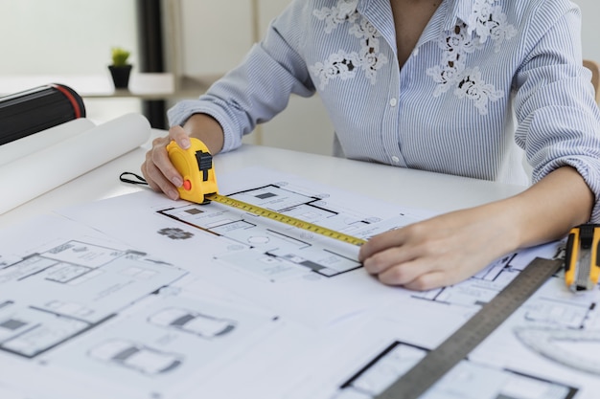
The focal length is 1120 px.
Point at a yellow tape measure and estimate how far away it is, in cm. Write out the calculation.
Pixel: (209, 189)
Edge pixels: (169, 157), (358, 245)
Apparent size = sqrt((358 - 169)**2 + (245 - 157)**2) = 208 px
Physical size ~ 25.2 cm
Depth = focal length * physical size / apparent size = 1120 * 25.2 / 208 = 135.7 cm
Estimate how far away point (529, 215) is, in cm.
117.0
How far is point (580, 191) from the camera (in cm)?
123.9
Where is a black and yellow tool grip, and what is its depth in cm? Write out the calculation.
Pixel: (582, 257)
Edge pixels: (579, 290), (586, 224)
Apparent size = sqrt((586 - 579)**2 + (290 - 224)**2) = 66 px
Physical size ~ 6.7 cm
Depth = focal length * physical size / apparent size = 1120 * 6.7 / 66 = 113.7 cm
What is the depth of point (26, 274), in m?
1.125
